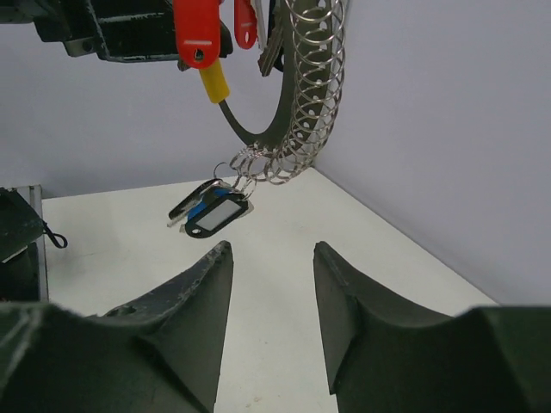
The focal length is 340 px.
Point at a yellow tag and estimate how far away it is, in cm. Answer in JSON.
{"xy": [213, 77], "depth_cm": 19.3}
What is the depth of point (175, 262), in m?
0.584
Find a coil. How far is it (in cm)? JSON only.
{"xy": [318, 25], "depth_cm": 13.7}
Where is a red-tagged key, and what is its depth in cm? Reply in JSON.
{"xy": [195, 16], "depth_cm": 15.3}
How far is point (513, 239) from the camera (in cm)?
61.2
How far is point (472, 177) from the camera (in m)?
0.659
